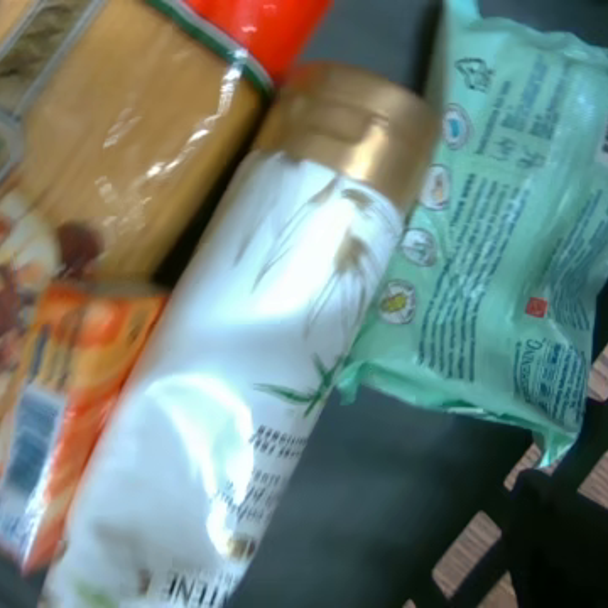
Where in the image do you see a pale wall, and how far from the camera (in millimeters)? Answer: I can't tell, because I don't see any pale wall.
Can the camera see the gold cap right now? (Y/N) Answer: Y
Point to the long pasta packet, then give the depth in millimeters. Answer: (x=9, y=238), 156 millimetres
